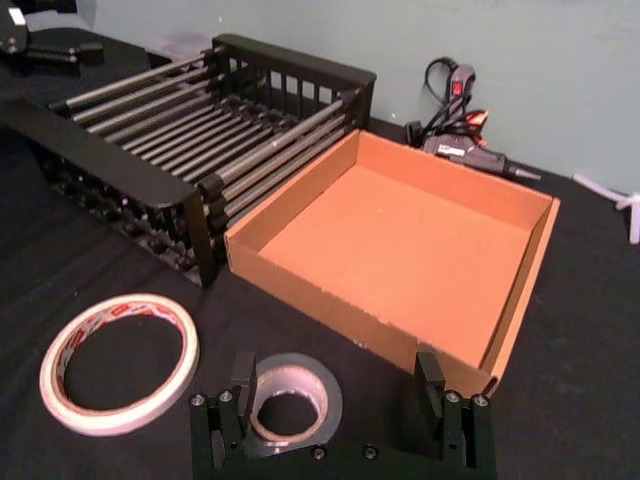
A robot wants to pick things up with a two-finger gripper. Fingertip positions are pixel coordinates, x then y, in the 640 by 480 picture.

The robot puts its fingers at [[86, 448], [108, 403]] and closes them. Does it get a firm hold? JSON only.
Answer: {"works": true}

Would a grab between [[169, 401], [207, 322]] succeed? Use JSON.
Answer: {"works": false, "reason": "finger_hits_object"}

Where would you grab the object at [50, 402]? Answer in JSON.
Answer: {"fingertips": [[28, 418], [88, 382]]}

